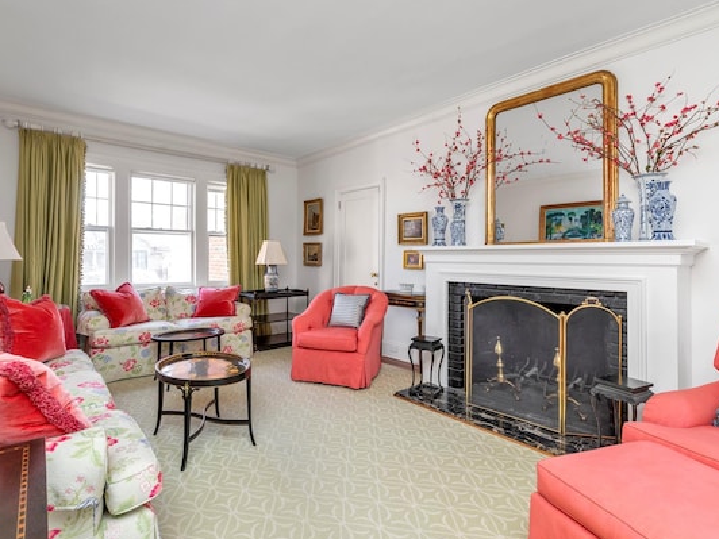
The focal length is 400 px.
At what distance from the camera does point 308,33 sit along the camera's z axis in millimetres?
2603

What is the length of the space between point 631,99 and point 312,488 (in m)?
3.18

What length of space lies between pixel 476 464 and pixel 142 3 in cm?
331

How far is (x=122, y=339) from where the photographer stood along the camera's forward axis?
3770 mm

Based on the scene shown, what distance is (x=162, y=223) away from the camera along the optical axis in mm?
4849

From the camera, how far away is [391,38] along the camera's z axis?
8.82 feet

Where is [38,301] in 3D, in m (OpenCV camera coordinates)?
(-2.38, 0.24, 2.87)

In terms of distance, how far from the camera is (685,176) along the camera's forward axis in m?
2.58

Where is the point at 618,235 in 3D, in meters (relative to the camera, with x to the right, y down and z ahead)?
(1.68, -0.22, 2.66)

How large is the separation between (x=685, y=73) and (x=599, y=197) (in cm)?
87

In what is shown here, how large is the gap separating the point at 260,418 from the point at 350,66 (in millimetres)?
2758

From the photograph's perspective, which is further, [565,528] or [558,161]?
[558,161]

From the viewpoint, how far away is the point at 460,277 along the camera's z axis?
11.4 feet

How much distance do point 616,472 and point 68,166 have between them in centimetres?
499

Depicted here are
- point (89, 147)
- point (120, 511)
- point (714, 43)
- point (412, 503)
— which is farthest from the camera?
point (89, 147)

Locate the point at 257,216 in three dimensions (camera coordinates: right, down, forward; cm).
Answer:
(-141, -73, 544)

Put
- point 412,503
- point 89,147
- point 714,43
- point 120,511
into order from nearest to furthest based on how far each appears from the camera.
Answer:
point 120,511, point 412,503, point 714,43, point 89,147

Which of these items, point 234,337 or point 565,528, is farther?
point 234,337

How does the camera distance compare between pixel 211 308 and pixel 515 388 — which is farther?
pixel 211 308

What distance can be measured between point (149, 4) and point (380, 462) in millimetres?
3003

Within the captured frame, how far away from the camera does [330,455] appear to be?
241 cm

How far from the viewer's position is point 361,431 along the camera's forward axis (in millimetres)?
2743

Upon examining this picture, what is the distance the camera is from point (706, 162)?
98.8 inches
